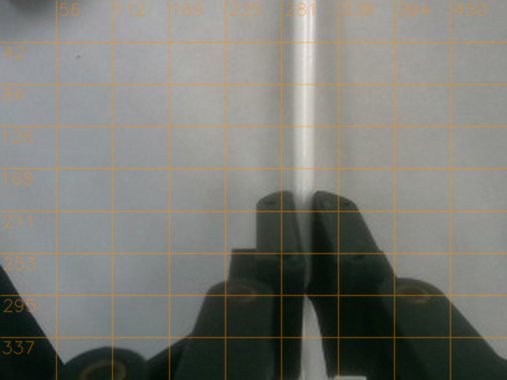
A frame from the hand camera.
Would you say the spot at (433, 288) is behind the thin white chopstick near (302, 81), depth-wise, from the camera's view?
no
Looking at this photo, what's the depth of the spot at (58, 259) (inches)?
5.2
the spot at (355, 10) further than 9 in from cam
no
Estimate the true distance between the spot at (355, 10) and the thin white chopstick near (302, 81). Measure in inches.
1.0
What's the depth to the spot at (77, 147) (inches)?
5.1
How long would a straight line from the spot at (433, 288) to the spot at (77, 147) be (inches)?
4.2
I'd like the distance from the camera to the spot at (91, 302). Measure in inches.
5.2
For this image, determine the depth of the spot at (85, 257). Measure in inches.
5.2
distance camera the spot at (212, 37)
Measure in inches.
4.9
